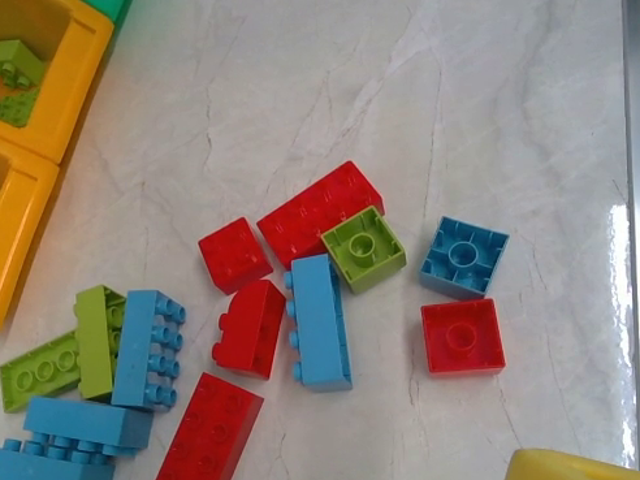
**Question:** Suppose someone mistakenly exchanged the positions of the blue brick at x=150, y=341 and the blue lego at x=465, y=254. Would the blue lego at x=465, y=254 end up on the right or left of the blue brick at x=150, y=341 from this camera's view?
A. right B. left
**Answer:** B

**Question:** Suppose the photo fades out column by column, beginning on the right. Is the blue brick at x=150, y=341 gone before the middle of the picture?
A. no B. yes
**Answer:** A

**Question:** If the arm must stay on the far side of the blue lego at x=465, y=254 from the lime green brick at x=366, y=251, which side of the blue lego at x=465, y=254 should it be on, right or left?
A. left B. right
**Answer:** B

